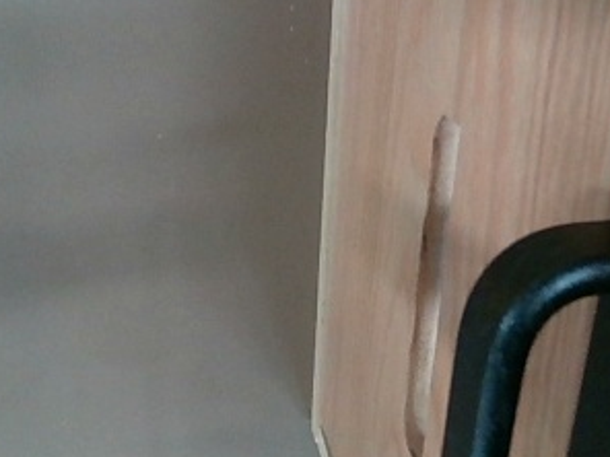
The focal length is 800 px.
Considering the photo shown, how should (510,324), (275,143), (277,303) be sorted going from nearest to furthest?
1. (510,324)
2. (275,143)
3. (277,303)

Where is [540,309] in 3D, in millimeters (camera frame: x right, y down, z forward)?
(37, 13, 127)

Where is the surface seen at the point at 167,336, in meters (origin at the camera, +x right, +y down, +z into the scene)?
(-0.071, 0.056, 0.418)

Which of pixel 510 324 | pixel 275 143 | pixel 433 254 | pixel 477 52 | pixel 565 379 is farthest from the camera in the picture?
pixel 275 143

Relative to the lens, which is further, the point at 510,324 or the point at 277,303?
the point at 277,303

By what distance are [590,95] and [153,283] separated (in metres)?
0.284

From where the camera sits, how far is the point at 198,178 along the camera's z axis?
1.263 feet

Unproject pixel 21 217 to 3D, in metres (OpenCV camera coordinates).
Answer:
(-0.133, -0.006, 0.377)

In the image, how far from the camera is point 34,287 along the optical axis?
1.287 feet

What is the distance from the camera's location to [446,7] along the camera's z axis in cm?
23.2

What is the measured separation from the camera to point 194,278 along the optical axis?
0.407 metres

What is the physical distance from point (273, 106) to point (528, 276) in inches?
10.38

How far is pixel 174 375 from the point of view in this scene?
0.428m

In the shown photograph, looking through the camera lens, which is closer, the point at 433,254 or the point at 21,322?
the point at 433,254

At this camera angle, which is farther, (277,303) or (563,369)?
(277,303)

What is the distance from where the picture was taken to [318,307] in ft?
1.403

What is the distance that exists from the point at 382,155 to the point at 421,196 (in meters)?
0.046

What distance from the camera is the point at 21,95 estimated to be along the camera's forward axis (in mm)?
354

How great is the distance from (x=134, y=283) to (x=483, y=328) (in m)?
0.291

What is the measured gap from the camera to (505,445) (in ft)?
0.455

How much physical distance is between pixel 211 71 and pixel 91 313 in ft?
0.451

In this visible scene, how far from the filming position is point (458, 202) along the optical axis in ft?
0.759

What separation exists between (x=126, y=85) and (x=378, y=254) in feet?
0.458
